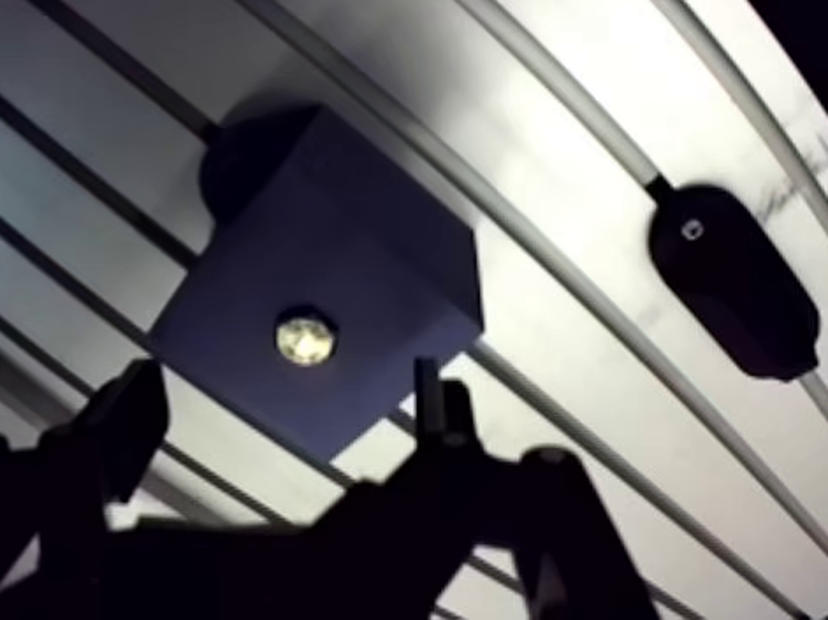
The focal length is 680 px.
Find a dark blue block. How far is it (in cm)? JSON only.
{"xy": [341, 243], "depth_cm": 18.1}
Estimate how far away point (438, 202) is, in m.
0.243
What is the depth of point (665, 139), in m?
0.230
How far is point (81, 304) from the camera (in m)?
0.279
